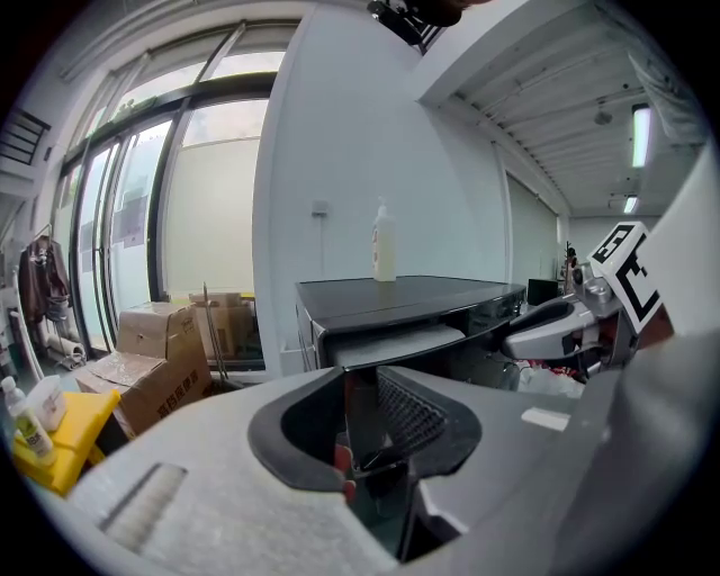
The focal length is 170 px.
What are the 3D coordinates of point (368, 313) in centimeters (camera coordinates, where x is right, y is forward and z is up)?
(1.0, 20.9, -3.1)

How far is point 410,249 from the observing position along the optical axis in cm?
109.0

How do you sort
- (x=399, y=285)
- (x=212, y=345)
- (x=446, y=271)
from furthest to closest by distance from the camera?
1. (x=446, y=271)
2. (x=212, y=345)
3. (x=399, y=285)

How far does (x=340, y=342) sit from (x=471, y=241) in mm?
1572

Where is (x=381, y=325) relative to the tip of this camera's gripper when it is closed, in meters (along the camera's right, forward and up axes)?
(0.015, 0.066, 0.014)

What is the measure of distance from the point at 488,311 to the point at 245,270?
4.273 feet

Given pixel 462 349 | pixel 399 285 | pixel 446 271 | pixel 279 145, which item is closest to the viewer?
pixel 462 349

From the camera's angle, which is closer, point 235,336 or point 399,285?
point 399,285

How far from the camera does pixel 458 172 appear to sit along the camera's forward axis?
116.6 centimetres

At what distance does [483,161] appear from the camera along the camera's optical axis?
127.0cm

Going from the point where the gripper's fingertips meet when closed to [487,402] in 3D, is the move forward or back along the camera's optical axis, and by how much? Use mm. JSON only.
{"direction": "back", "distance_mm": 58}

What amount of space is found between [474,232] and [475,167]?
2.244 feet

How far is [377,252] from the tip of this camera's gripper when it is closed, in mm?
484

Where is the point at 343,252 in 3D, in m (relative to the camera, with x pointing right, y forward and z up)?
(-0.094, 0.955, 0.206)

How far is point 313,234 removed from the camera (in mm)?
892

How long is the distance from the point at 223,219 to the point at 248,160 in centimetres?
48.3

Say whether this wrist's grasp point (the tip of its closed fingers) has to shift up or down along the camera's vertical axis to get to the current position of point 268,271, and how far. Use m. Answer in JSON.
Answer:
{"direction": "up", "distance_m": 0.142}

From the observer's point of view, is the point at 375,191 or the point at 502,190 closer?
the point at 375,191

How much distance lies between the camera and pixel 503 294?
10.74 inches

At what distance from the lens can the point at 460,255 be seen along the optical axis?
1255 mm

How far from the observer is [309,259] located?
0.903 m

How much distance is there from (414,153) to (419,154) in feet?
0.137

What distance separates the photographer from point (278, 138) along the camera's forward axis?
2.446ft

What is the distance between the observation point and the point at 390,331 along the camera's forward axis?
0.189m

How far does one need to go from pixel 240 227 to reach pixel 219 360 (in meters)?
0.909

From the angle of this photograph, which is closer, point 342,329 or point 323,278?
point 342,329

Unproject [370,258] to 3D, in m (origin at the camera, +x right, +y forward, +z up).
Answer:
(0.064, 1.008, 0.183)
